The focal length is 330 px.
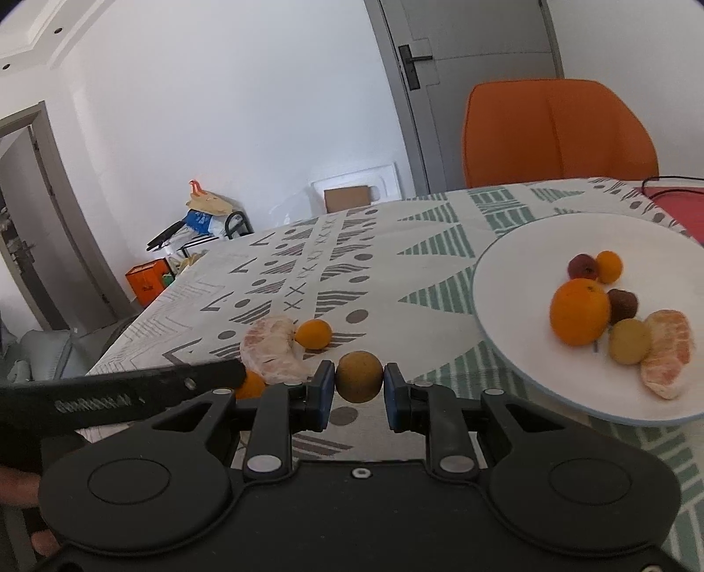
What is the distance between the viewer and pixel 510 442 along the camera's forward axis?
2.39 inches

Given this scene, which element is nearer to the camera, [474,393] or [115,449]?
[115,449]

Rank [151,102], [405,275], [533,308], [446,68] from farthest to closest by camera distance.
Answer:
[151,102]
[446,68]
[405,275]
[533,308]

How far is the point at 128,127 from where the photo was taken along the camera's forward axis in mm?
1577

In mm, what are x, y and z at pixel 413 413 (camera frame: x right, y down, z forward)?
(15, 36, 92)

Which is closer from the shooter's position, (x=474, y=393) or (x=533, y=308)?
(x=474, y=393)

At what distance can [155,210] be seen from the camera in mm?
1910

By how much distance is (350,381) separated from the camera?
4.94 inches

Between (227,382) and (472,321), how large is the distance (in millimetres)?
163

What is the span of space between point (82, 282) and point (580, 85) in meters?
3.311

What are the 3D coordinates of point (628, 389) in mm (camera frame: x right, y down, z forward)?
(146, 54, 130)

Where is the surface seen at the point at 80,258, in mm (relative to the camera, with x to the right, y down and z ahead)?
(-2322, -273, 1957)

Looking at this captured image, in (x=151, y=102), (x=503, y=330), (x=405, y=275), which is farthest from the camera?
(x=151, y=102)

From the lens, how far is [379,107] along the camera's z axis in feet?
4.648

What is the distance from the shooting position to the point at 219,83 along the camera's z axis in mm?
1415

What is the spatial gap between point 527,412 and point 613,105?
2.591ft

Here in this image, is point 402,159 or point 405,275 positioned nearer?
point 405,275

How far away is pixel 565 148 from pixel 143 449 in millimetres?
802

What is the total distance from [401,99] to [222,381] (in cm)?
156.9

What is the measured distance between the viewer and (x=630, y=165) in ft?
1.598

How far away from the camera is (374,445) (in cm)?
16.4

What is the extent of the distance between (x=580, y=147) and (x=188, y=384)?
2.600 feet

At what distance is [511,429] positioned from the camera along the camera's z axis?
66 millimetres
